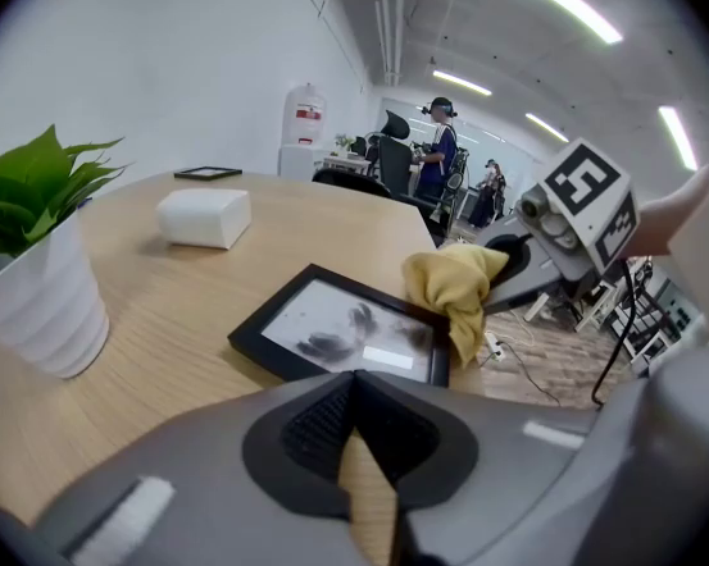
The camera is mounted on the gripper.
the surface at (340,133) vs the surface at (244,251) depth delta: 232.7cm
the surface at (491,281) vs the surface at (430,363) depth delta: 2.6cm
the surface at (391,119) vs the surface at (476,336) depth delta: 95.8cm
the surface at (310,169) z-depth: 143.2cm
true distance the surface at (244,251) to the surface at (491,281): 27.6cm
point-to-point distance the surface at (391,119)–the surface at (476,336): 154.5cm
